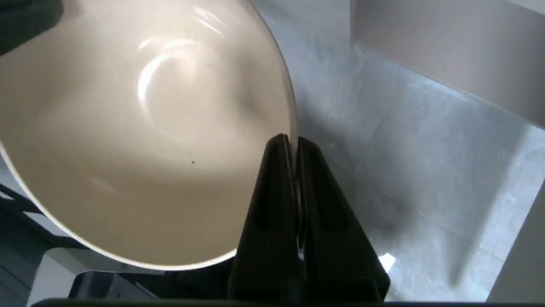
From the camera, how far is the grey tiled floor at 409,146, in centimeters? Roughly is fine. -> 62
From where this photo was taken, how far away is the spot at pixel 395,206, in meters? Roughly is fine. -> 0.65
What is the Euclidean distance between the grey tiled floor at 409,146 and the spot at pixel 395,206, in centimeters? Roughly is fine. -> 15
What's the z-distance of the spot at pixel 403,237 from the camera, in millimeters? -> 658
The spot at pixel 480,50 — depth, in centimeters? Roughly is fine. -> 48
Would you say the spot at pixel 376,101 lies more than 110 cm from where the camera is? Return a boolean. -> False
